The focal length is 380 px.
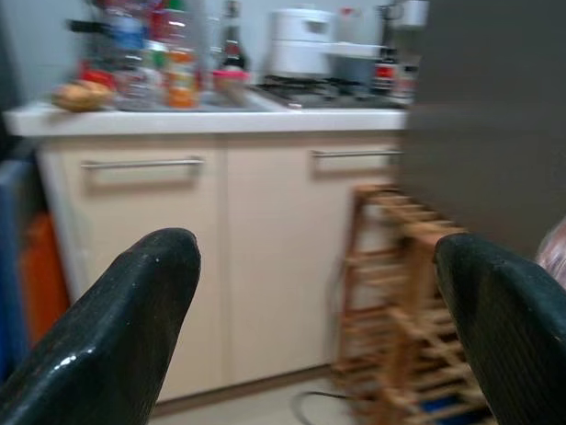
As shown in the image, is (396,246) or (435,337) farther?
(396,246)

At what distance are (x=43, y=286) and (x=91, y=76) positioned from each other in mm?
365

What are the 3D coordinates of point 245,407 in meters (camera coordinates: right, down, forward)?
(-0.098, 0.512, 0.977)

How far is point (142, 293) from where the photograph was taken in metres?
0.068

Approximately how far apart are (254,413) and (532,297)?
3.399 feet

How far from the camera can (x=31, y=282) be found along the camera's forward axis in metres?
0.611

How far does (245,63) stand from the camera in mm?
1043

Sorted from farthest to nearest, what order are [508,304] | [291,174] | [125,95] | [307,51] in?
1. [307,51]
2. [291,174]
3. [125,95]
4. [508,304]

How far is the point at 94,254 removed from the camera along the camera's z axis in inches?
27.33

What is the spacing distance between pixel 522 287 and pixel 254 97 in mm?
916

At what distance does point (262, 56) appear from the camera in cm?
109.3

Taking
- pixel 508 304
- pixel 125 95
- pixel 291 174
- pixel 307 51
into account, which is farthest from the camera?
pixel 307 51

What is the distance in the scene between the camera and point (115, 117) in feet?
1.997

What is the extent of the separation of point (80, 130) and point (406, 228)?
0.580 meters

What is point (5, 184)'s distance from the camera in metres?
0.525

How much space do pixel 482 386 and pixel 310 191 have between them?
2.407 ft

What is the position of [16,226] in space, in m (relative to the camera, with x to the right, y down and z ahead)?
(-0.405, 0.022, 0.565)

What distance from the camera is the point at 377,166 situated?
0.837 metres

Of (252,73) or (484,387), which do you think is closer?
(484,387)

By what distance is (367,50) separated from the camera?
34.82 inches

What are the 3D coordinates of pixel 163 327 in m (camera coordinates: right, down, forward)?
(-0.025, 0.024, 0.077)
